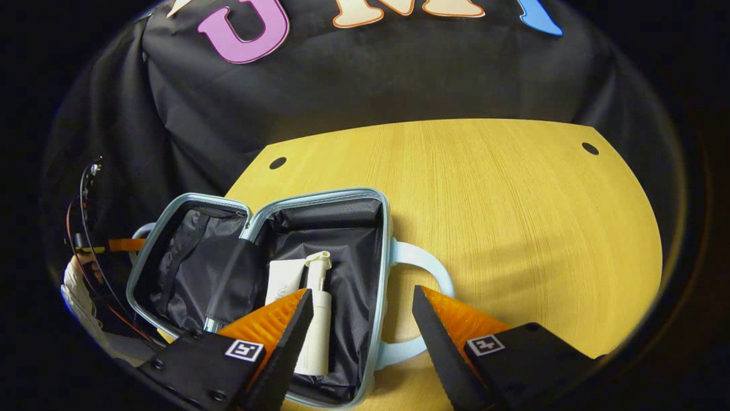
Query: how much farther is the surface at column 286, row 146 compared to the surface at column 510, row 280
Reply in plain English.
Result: The gap is 18.6 in.
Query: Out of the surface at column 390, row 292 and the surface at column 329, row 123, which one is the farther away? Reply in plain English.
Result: Farther: the surface at column 329, row 123
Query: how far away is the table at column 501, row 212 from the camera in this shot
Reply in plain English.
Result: The camera is 11.5 in from the table at column 501, row 212.
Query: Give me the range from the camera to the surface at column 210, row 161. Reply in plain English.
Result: The surface at column 210, row 161 sits about 33.8 in away.
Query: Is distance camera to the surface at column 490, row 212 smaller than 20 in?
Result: Yes
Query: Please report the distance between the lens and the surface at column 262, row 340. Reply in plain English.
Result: Close to 2.9 in.
